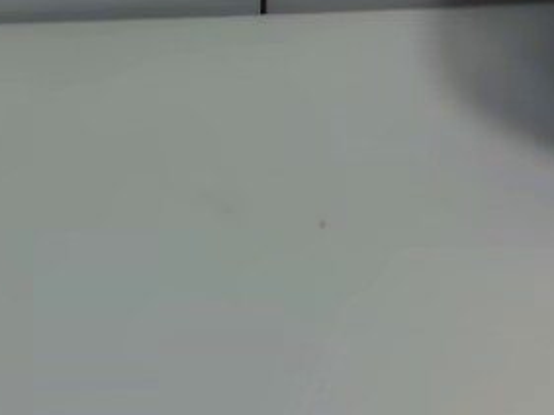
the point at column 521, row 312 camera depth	57.2 centimeters
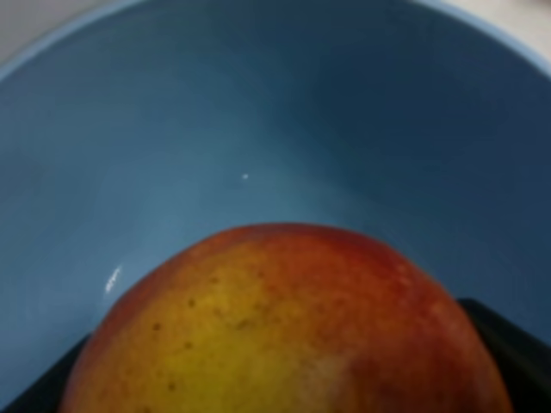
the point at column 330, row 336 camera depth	7.1 centimeters
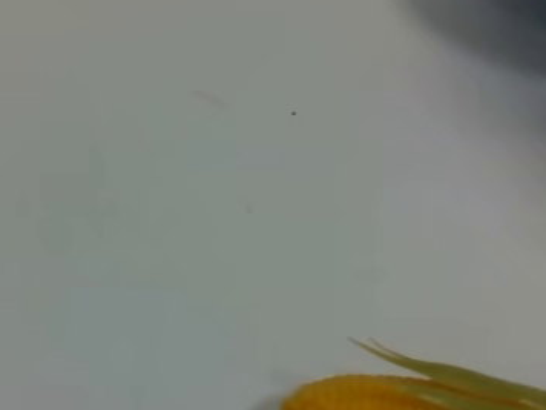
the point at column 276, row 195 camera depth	53.3 centimeters
